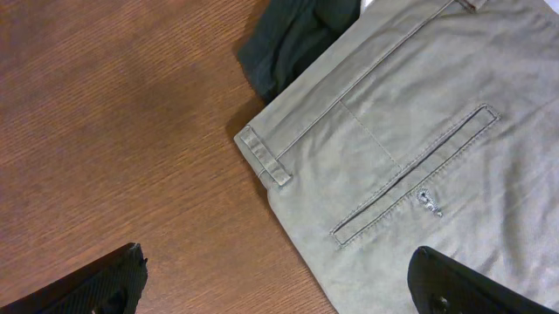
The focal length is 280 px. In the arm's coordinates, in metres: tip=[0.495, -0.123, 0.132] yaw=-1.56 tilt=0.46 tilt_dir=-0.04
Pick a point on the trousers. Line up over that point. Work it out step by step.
Trousers: pixel (400, 147)
Spot straight below the gripper: (273, 206)
Error right in the picture: about 0.090 m
Error up in the picture: about 0.044 m
Picture right, in the arm's axes = (cos(yaw), sin(yaw)) = (cos(-1.56), sin(-1.56)) = (0.011, -1.000)
Picture up, in the arm's axes = (-sin(yaw), cos(yaw)) = (1.000, 0.011)
Move = error right * picture right + error up * picture up = 0.090 * (0.011, -1.000) + 0.044 * (1.000, 0.011) = (0.045, -0.090) m
Goal = tip + move = (0.495, -0.123) + (0.045, -0.090) = (0.540, -0.213) m
Distance to move = sqrt(0.045^2 + (-0.090)^2) = 0.101 m
Lined up already (within 0.02 m)? 0.101 >= 0.02, so no
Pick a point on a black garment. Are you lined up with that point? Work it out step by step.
Black garment: pixel (301, 25)
Spot straight below the gripper: (273, 206)
Error right in the picture: about 0.022 m
Error up in the picture: about 0.142 m
Picture right, in the arm's axes = (cos(yaw), sin(yaw)) = (cos(-1.56), sin(-1.56)) = (0.011, -1.000)
Picture up, in the arm's axes = (-sin(yaw), cos(yaw)) = (1.000, 0.011)
Move = error right * picture right + error up * picture up = 0.022 * (0.011, -1.000) + 0.142 * (1.000, 0.011) = (0.142, -0.020) m
Goal = tip + move = (0.495, -0.123) + (0.142, -0.020) = (0.637, -0.143) m
Distance to move = sqrt(0.142^2 + (-0.020)^2) = 0.143 m
Lined up (within 0.02 m)? 0.143 >= 0.02, so no
